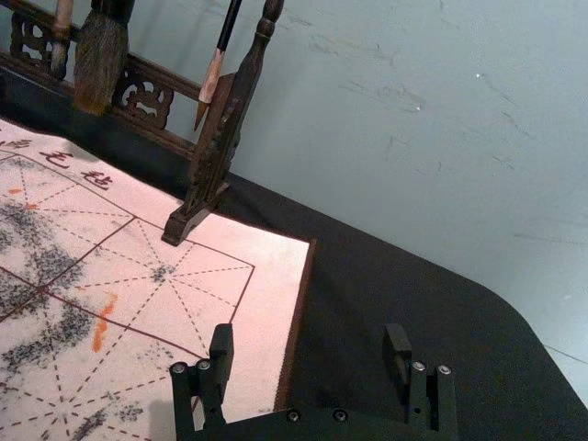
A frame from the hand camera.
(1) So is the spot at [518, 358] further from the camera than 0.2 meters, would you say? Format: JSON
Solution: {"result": true}
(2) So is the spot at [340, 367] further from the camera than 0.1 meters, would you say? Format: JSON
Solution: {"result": true}
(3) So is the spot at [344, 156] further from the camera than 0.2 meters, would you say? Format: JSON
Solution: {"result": true}
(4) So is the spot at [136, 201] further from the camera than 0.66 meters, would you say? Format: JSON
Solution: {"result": false}
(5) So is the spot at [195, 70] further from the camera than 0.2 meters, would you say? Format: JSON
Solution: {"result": true}
